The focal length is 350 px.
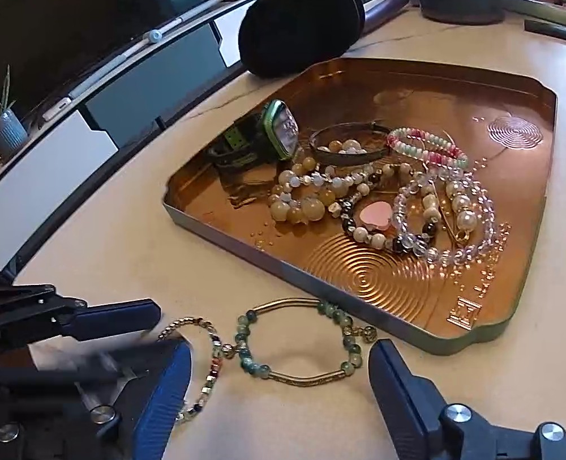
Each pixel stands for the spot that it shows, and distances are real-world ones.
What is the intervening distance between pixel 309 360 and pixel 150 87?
124.6 centimetres

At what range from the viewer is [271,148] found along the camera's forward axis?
0.829 ft

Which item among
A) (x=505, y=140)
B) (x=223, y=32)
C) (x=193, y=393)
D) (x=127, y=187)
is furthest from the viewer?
(x=223, y=32)

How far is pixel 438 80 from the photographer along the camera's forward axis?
288 millimetres

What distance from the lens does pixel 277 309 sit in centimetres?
18.2

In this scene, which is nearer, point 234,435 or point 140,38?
point 234,435

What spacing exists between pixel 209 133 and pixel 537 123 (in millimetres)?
314

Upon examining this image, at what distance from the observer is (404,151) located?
0.672 ft

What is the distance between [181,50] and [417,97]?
3.820ft

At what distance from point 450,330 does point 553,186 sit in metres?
0.129

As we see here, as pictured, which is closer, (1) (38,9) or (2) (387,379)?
(2) (387,379)

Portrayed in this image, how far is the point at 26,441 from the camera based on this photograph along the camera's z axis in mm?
56

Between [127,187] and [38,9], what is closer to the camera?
[127,187]

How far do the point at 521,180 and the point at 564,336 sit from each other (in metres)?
0.107

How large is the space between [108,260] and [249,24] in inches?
11.05

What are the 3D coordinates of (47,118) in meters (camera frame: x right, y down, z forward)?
(-0.802, -0.400, 0.956)

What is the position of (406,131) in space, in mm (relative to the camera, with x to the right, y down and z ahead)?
(87, -71, 229)

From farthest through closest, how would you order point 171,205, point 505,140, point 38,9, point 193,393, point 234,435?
1. point 38,9
2. point 171,205
3. point 505,140
4. point 193,393
5. point 234,435

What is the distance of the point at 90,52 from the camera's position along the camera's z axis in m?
1.044

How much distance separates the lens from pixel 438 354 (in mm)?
136

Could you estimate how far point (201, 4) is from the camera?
1.269 meters

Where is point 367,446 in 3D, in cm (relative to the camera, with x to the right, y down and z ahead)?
(3.5, 8.8, 12.0)

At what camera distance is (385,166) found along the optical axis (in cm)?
21.6
